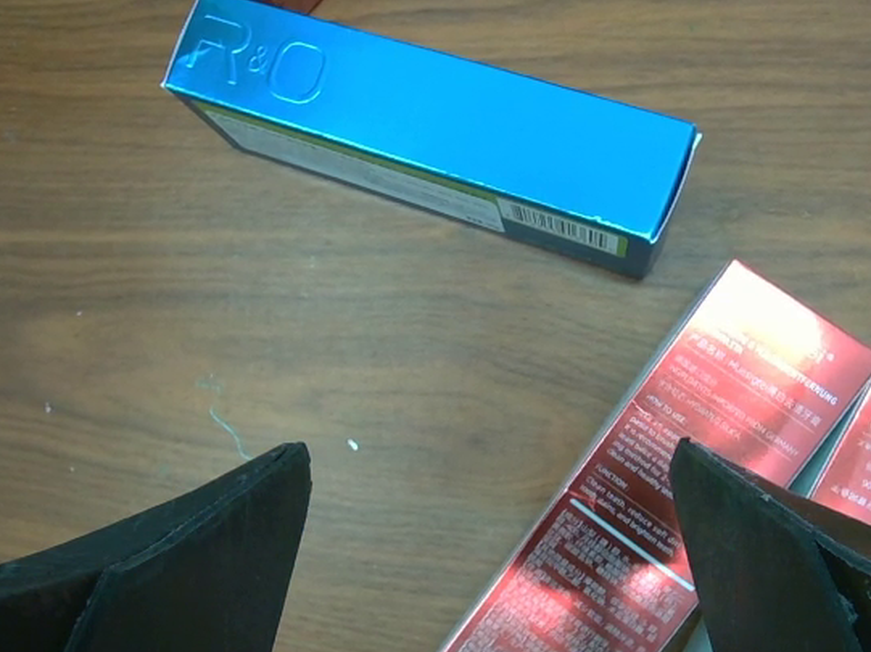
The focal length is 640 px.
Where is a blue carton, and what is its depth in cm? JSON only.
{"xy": [572, 173], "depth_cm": 20.1}
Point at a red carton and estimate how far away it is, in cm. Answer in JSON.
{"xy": [755, 377], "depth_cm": 19.6}
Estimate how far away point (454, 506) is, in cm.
25.5
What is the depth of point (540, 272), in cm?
25.1
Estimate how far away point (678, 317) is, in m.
0.24
